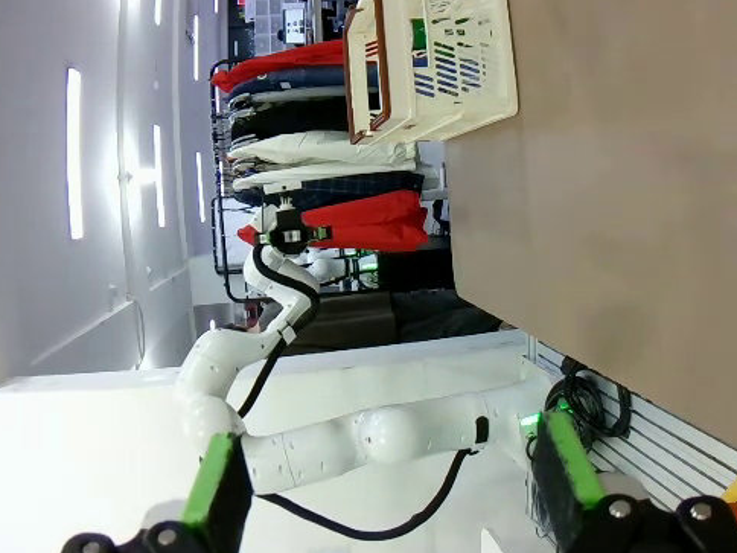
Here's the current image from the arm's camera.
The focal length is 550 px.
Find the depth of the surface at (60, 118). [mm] Looking through the camera, the surface at (60, 118) is about 2901 mm away.
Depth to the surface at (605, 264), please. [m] The surface at (605, 264) lies at roughly 0.599 m from the camera.
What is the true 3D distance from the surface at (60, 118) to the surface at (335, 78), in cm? Going straight from the surface at (60, 118) to the surface at (335, 78) covers 192.4 cm.
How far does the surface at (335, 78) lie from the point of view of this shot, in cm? Seen from the camera, the surface at (335, 78) lies at a depth of 213.8 cm.
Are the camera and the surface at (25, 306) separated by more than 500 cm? No
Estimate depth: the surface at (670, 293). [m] Measured from the camera, the surface at (670, 293) is 0.483 m away.
